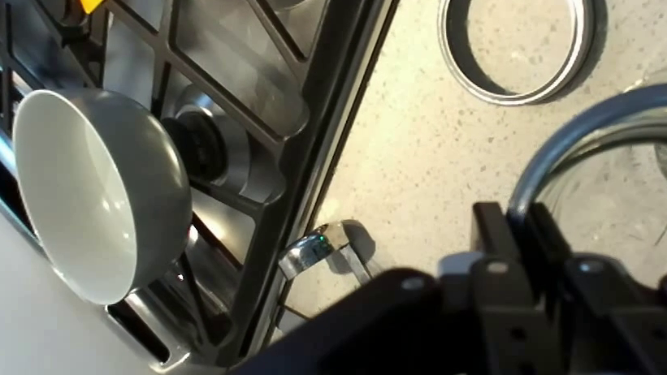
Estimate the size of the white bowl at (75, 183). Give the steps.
Real size ≈ 15.8 cm
Edge pixels: (62, 91), (145, 284)
Apparent size = √((145 − 62)² + (284 − 91)²) = 210 px
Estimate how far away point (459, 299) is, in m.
0.125
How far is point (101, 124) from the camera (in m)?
0.429
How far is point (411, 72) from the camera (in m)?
0.382
